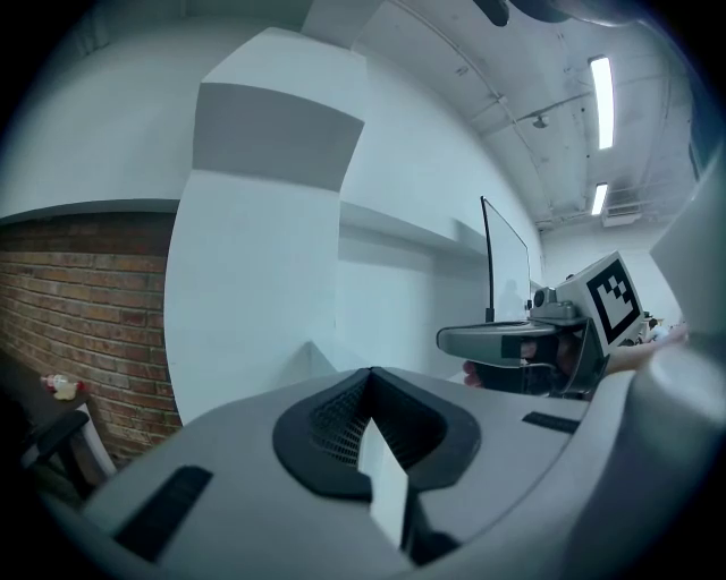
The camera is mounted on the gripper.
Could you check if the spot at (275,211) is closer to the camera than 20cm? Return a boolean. False
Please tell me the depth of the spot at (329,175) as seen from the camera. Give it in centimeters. Depth: 41cm.
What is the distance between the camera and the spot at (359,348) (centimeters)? About 66cm.
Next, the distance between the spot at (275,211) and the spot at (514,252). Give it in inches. Close to 56in.
